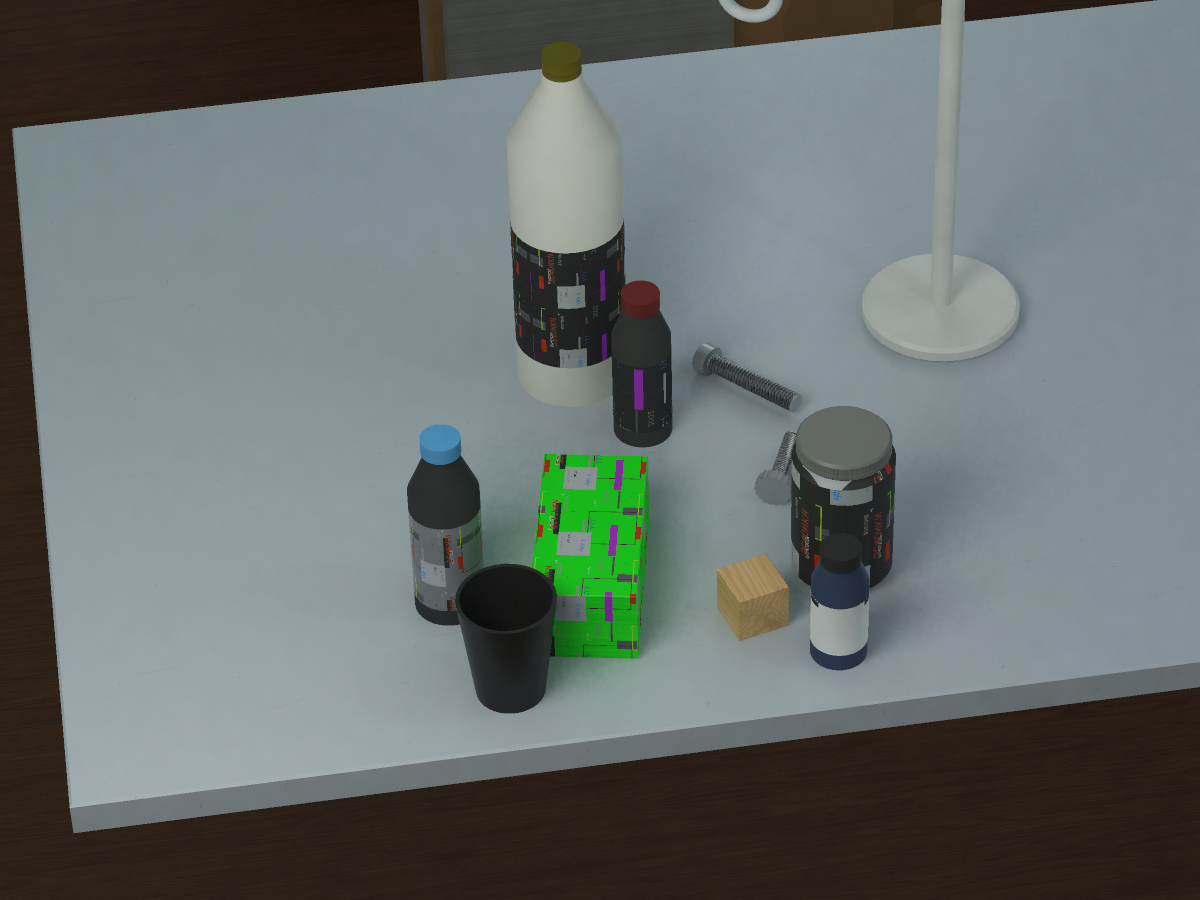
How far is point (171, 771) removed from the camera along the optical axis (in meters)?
2.940

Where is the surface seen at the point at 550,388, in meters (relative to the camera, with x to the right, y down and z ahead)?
(-0.039, -0.048, 3.224)

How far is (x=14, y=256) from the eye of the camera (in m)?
4.833

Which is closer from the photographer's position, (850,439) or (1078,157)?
(850,439)

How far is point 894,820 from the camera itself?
162.07 inches

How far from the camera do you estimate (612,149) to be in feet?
10.148

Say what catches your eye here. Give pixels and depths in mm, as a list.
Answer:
- box [594, 551]: 3011 mm

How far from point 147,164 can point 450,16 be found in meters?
1.086

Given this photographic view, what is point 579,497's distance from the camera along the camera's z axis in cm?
305.6

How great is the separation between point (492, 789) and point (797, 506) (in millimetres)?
1202

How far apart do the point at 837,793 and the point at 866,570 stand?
1.132 meters

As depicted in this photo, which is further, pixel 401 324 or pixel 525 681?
pixel 401 324

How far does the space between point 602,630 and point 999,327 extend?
0.478 m

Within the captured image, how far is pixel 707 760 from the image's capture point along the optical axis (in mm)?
4185

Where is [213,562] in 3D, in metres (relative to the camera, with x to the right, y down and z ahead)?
(-0.293, 0.085, 3.105)

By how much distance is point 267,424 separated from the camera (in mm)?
3224

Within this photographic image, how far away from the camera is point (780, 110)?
11.545 feet

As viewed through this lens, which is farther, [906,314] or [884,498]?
[906,314]
